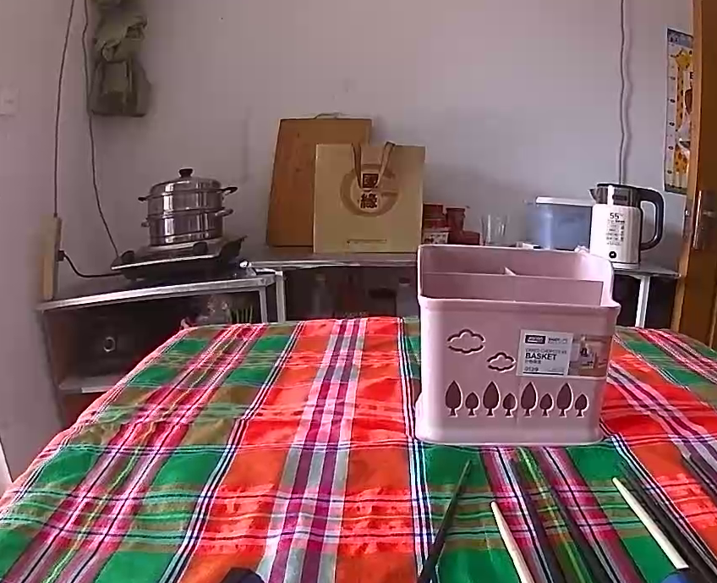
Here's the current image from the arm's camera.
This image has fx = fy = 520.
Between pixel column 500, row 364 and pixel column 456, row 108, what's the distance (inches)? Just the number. 59.9
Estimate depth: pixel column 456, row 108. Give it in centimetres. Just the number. 169.8
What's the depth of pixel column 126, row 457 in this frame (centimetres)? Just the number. 36.4
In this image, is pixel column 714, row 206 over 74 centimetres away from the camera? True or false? True.
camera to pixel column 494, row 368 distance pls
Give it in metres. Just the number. 0.358
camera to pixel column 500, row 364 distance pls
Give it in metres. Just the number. 0.357
